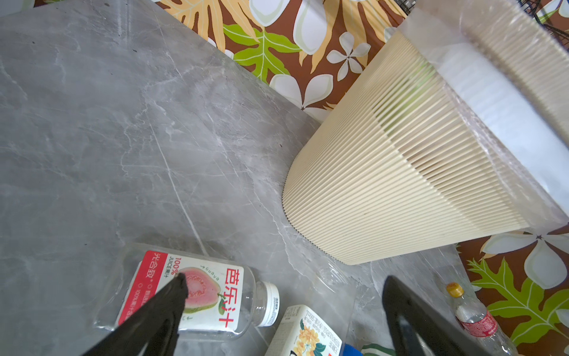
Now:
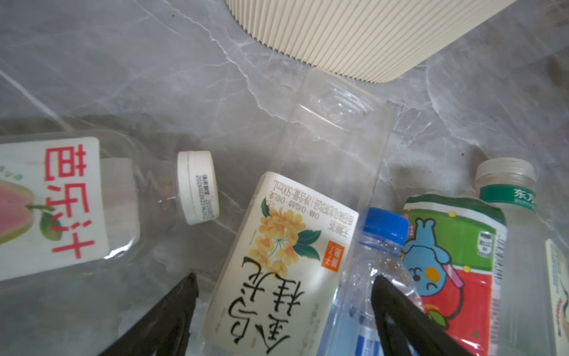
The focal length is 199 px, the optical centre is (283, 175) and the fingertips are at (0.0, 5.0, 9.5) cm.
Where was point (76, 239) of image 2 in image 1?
[228, 316]
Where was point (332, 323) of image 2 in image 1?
out of view
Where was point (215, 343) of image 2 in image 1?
out of view
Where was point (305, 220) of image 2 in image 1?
[319, 337]
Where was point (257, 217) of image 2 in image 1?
[298, 329]
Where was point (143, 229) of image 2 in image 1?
[250, 320]
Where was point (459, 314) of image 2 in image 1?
out of view
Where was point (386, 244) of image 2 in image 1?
out of view
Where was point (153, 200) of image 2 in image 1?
[255, 305]
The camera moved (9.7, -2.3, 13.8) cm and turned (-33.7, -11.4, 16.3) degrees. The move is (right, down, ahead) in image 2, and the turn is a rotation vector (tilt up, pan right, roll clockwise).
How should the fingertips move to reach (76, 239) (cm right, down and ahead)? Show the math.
Match in image 1: (228, 316)
Lens distortion: small
With the camera's turn undone = (228, 316) rotated by (33.7, 11.4, -16.3) degrees = (294, 183)
Shift in x = 294 - 76 = 218 px
Pixels from centre = 294 - 283 = 11 px
Depth = (focal length * move right - pixels from centre * move ahead) / shift = (199 * 9.7 - 11 * 13.8) / 218 = (1930.3 - 151.8) / 218 = 1778.5 / 218 = 8.2 cm
Right of the camera: about -8.5 cm
Down from the camera: about 2.4 cm
Offset = (right, down, depth) - fingertips = (-8.5, 2.4, 8.2) - (0.0, 5.0, 9.5) = (-8.5, -2.6, -1.3) cm
Between the fingers? no
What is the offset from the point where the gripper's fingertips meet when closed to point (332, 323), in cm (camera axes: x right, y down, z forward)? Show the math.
Match in image 1: out of view, so can't triangulate
Depth by eye: about 10.9 cm
Right of the camera: about 2.7 cm
Down from the camera: about 7.6 cm
Offset = (right, down, depth) - fingertips = (2.7, 7.6, 10.9) - (0.0, 5.0, 9.5) = (2.7, 2.6, 1.4) cm
Between the fingers? no
